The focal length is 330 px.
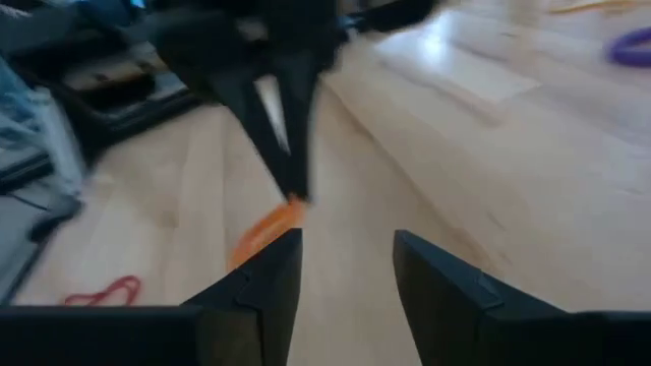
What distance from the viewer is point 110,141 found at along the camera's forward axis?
1.657 feet

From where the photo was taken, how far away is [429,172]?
0.733 ft

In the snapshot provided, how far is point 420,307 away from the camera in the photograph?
8.5cm

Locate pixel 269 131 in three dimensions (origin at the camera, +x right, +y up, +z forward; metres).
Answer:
(-0.021, 0.020, 0.126)

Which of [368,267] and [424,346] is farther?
[368,267]

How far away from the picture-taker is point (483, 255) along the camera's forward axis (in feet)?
0.539

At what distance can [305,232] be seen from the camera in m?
0.221

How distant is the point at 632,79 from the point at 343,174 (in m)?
0.210

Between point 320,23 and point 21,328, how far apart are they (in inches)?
4.86

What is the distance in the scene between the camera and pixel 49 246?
328 mm

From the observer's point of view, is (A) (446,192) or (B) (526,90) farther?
(B) (526,90)

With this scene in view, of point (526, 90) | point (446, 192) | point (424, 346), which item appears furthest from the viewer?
point (526, 90)

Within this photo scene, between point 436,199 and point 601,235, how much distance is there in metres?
0.080

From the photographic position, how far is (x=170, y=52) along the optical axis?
12.0cm

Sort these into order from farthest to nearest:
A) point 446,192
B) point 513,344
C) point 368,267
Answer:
point 446,192 > point 368,267 > point 513,344

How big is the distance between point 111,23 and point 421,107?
9.23 inches

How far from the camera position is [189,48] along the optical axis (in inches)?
4.69

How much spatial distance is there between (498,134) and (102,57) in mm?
233

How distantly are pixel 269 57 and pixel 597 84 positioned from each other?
0.243 meters

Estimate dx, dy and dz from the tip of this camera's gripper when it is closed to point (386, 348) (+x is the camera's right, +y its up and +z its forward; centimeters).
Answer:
(1.8, -5.5, 3.8)

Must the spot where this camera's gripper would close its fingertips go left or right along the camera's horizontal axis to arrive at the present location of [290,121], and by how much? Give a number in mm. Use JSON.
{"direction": "left", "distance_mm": 23}

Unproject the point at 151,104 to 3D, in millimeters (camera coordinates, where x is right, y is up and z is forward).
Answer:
(-275, 128, 521)

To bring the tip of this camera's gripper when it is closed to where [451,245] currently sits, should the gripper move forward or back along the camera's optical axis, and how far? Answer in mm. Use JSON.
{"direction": "forward", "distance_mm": 66}

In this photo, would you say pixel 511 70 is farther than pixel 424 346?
Yes

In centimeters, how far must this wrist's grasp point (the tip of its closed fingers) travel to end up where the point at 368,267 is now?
7.9

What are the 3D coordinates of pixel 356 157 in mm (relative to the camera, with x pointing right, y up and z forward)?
(27, 22, 265)

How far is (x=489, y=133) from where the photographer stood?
0.232m
